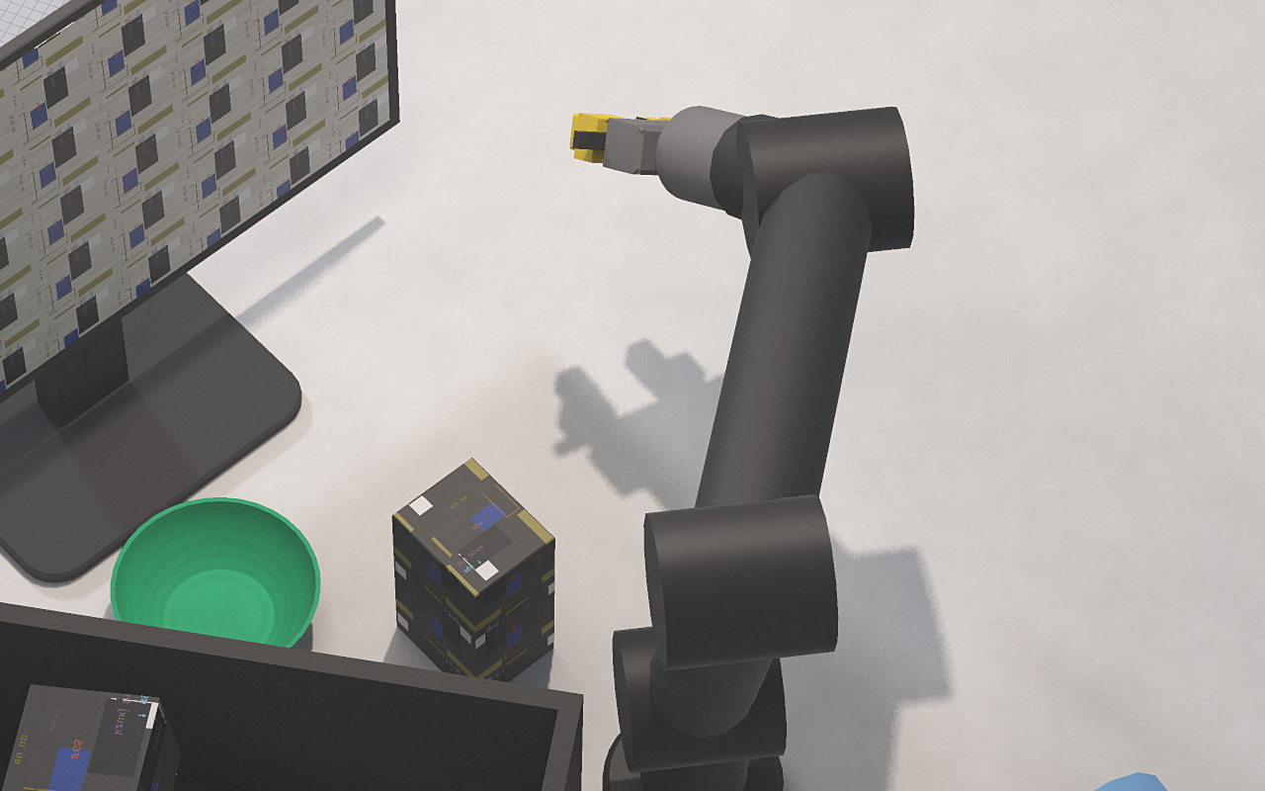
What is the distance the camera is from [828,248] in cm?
256.7

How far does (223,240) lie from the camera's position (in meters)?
2.897

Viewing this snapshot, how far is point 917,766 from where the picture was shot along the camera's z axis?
9.222 feet

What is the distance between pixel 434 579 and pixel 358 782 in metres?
0.130

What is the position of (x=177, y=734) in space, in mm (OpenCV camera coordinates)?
(-273, 203, 2735)

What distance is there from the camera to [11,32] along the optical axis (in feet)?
13.061

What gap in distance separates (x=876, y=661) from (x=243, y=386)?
1.471ft

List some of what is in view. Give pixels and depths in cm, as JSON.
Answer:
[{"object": "bowl", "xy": [218, 572], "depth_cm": 287.3}]

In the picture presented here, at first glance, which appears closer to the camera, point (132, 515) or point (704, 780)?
point (704, 780)

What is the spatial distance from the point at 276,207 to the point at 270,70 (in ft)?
0.458

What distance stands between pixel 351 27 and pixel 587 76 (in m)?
0.304

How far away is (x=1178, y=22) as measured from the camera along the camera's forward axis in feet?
10.304

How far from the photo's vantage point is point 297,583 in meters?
2.851

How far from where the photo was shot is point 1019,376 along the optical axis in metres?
2.974

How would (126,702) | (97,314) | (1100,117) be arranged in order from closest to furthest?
(126,702), (97,314), (1100,117)

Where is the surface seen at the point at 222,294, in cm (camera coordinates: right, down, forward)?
(-26.9, -6.7, 299.8)

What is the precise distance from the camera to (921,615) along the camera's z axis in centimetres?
287.1

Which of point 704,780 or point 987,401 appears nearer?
point 704,780
